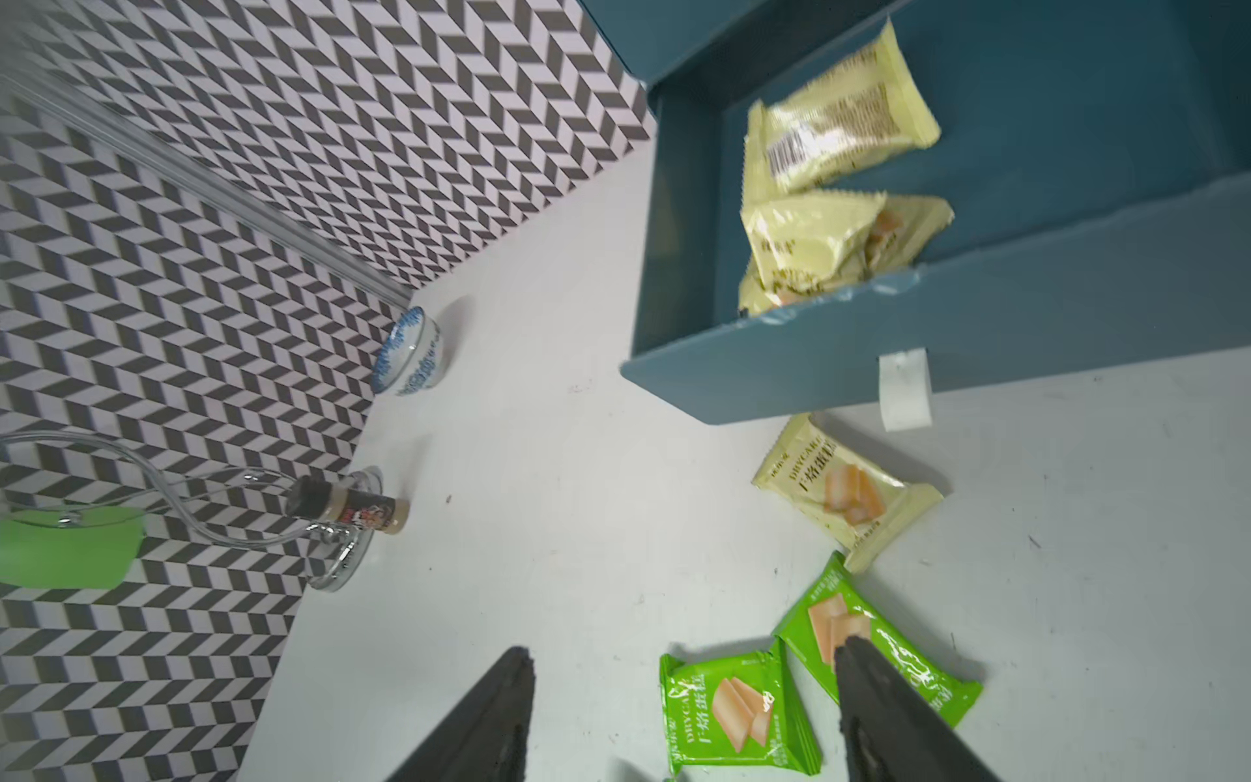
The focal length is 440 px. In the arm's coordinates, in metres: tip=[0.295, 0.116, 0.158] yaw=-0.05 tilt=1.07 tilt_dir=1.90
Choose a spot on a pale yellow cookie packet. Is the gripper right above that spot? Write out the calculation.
Pale yellow cookie packet: pixel (844, 492)
Spot straight below the gripper: (844, 660)
Gap right in the image ≈ 0.016 m
Gap up in the image ≈ 0.071 m
Image right, in the arm's axes = (cos(yaw), sin(yaw)) = (cos(-0.05), sin(-0.05)) = (0.999, -0.050)
Image up, in the arm's axes = (-sin(yaw), cos(yaw)) = (0.050, 0.999)
Move = gap right * image right + gap up * image up = 0.016 * (0.999, -0.050) + 0.071 * (0.050, 0.999) = (0.020, 0.070) m
New position = tip + move = (0.295, 0.116) + (0.020, 0.070) = (0.315, 0.186) m
Distance to move = sqrt(0.020^2 + 0.070^2) = 0.073 m
Lined up (within 0.02 m)? 0.073 >= 0.02, so no
